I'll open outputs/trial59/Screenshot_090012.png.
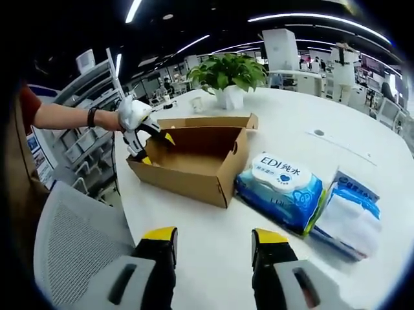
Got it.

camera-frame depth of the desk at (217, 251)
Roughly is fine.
Estimated at 191 millimetres.
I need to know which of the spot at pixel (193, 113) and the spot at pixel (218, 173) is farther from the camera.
The spot at pixel (193, 113) sits farther back.
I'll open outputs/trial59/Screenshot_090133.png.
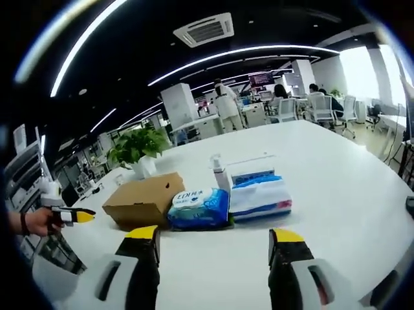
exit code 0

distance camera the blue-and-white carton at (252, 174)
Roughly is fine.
About 339 millimetres.
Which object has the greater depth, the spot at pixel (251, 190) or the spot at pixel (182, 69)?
The spot at pixel (182, 69) is farther.
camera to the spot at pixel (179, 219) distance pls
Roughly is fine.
Somewhere near 302 millimetres.
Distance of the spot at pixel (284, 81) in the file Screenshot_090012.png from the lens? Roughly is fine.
Looks like 3134 millimetres.
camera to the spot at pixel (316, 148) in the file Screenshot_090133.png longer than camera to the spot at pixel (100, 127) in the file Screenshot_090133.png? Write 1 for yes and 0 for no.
0
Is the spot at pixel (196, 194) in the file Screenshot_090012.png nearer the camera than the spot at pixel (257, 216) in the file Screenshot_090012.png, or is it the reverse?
That would be the spot at pixel (257, 216) in the file Screenshot_090012.png.
